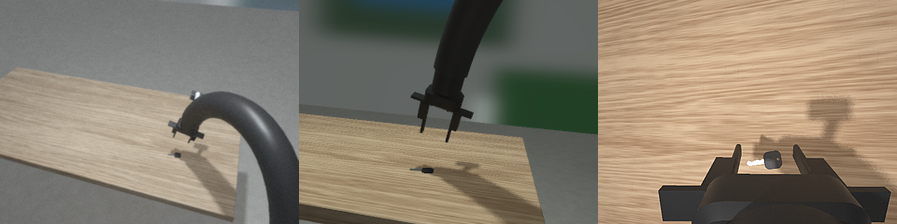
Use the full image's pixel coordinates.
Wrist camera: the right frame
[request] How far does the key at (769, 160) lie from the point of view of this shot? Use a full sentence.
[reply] Seen from the camera, the key at (769, 160) lies at a depth of 0.235m.
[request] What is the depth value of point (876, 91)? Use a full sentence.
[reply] The scene depth at point (876, 91) is 0.210m.
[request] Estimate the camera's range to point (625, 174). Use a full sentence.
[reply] The distance from the camera to point (625, 174) is 0.309m.
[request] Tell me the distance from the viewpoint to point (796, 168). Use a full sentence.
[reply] Seen from the camera, point (796, 168) lies at a depth of 0.225m.
